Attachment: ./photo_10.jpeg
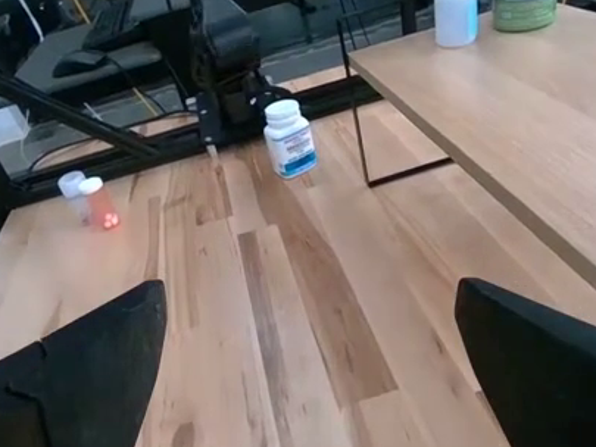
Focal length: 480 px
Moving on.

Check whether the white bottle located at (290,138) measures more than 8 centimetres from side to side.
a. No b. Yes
a.

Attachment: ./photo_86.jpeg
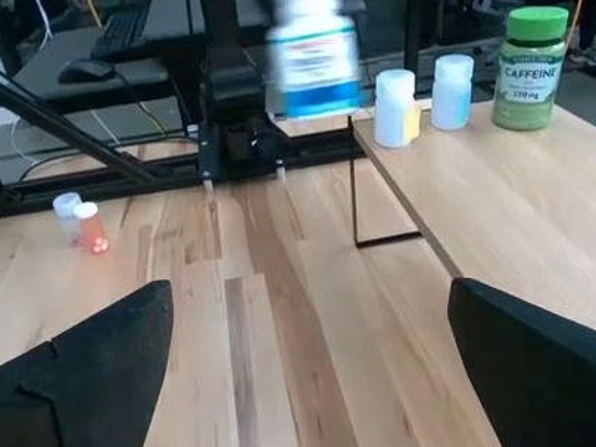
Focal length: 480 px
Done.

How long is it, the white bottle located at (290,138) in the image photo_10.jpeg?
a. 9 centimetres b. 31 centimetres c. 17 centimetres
a.

